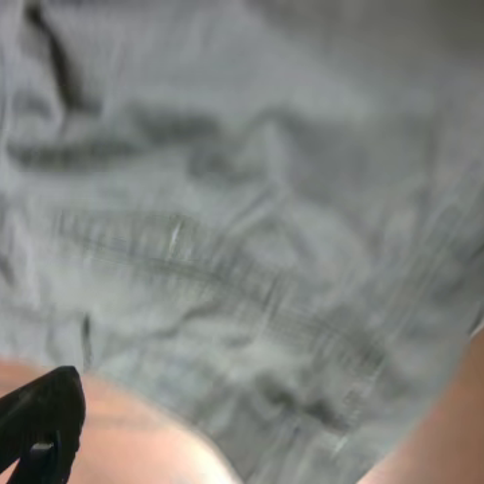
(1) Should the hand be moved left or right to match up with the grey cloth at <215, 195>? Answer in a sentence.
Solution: To line up with the grey cloth at <215, 195>, the gripper must shift left.
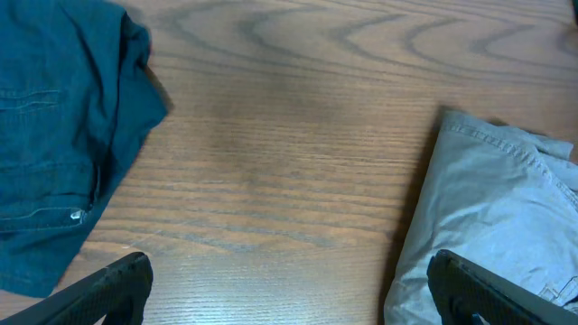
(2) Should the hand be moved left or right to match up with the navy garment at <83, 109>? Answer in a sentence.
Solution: To line up with the navy garment at <83, 109>, the gripper must shift left.
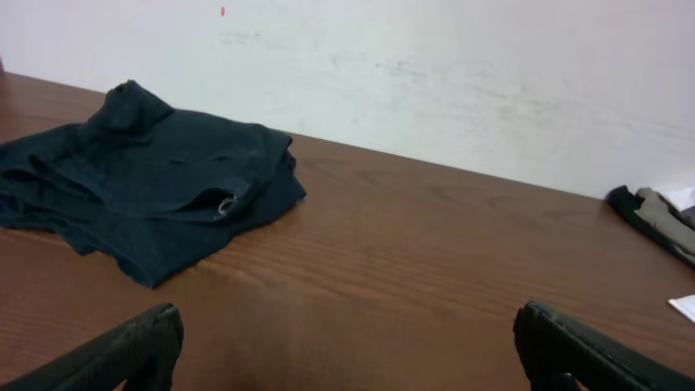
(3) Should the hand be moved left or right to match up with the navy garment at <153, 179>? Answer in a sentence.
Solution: To line up with the navy garment at <153, 179>, the gripper must shift left.
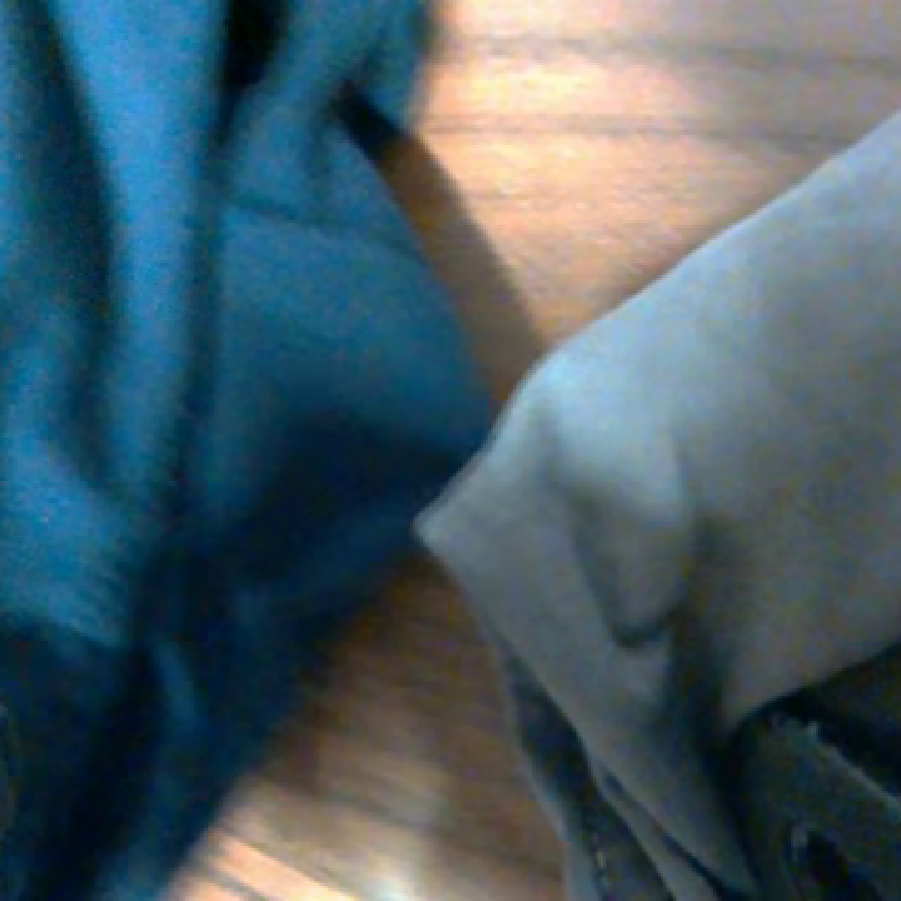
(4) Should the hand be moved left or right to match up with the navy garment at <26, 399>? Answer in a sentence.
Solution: To line up with the navy garment at <26, 399>, the gripper must shift left.
